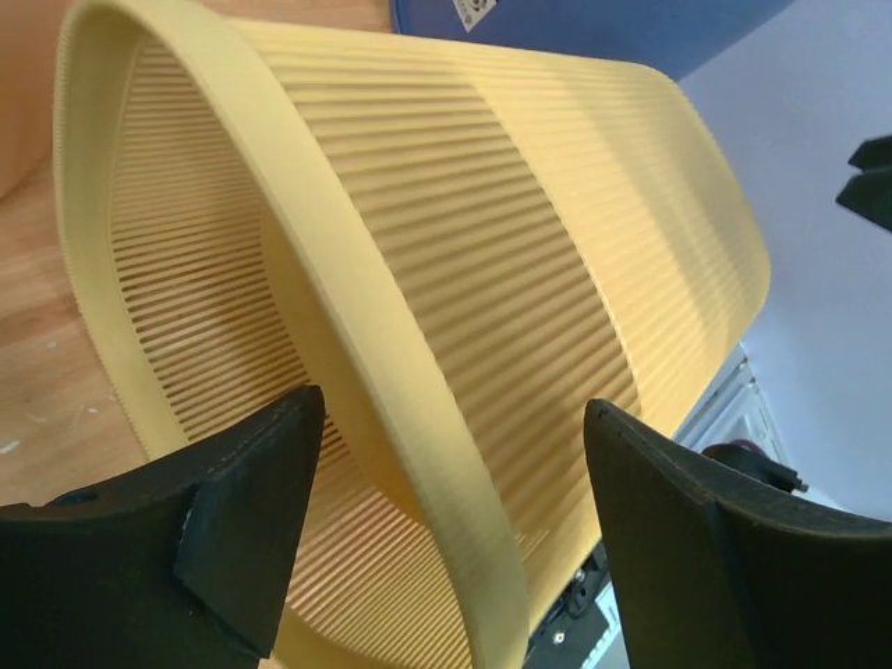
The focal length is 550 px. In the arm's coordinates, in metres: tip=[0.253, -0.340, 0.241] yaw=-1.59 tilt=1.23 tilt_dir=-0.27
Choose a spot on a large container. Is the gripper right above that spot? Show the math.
Large container: at (475, 240)
Going straight down, the gripper lands at: (451, 407)
Offset right in the picture ≈ -0.005 m (measured parallel to the ground, though from here the point appears right of the landing spot)
Offset up in the picture ≈ 0.042 m
Picture right, in the arm's axes = (cos(yaw), sin(yaw)) = (cos(-1.59), sin(-1.59)) = (-0.019, -1.000)
Picture up, in the arm's axes = (-sin(yaw), cos(yaw)) = (1.000, -0.019)
Move = offset right × picture right + offset up × picture up = -0.005 × (-0.019, -1.000) + 0.042 × (1.000, -0.019) = (0.042, 0.004) m
Target = tip + move = (0.253, -0.340) + (0.042, 0.004) = (0.295, -0.336) m
Length of the move = √(0.042² + 0.004²) = 0.042 m
Lined up (within 0.02 m)? 0.042 ≥ 0.02, so no
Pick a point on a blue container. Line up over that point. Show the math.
Blue container: at (671, 35)
Going straight down, the gripper lands at: (451, 407)
Offset right in the picture ≈ 0.192 m
Offset up in the picture ≈ 0.271 m
Picture right, in the arm's axes = (cos(yaw), sin(yaw)) = (cos(-1.59), sin(-1.59)) = (-0.019, -1.000)
Picture up, in the arm's axes = (-sin(yaw), cos(yaw)) = (1.000, -0.019)
Move = offset right × picture right + offset up × picture up = 0.192 × (-0.019, -1.000) + 0.271 × (1.000, -0.019) = (0.267, -0.197) m
Target = tip + move = (0.253, -0.340) + (0.267, -0.197) = (0.520, -0.537) m
Length of the move = √(0.267² + (-0.197)²) = 0.332 m
Lined up already (within 0.02 m)? 0.332 ≥ 0.02, so no
